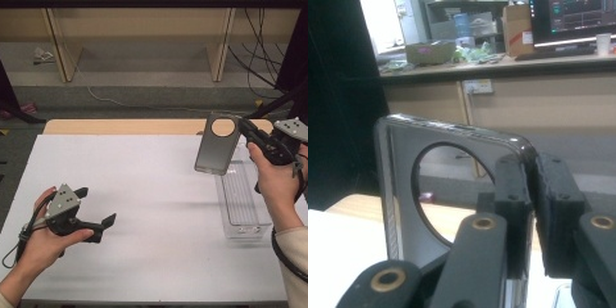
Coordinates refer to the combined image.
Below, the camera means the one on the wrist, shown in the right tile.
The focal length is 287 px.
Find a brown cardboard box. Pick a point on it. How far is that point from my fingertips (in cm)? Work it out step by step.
Where the fingertips would meet: pixel (525, 175), depth ≈ 11.2 cm
Brown cardboard box: pixel (516, 29), depth ≈ 173.2 cm
Forward = object depth - fingertip depth = 173.2 - 11.2 = 162.0 cm
Right of the fingertips ≈ 7.5 cm
Down from the fingertips ≈ -78.8 cm
Total distance = √(forward² + right² + down²) = √(162.0² + 7.5² + (-78.8)²) = 180.3 cm
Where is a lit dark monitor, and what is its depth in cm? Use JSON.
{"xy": [582, 20], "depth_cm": 160.8}
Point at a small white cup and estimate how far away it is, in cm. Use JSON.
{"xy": [603, 44], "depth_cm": 137.8}
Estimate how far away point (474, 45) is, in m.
2.15
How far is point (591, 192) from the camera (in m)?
1.67
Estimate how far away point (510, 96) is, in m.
1.62
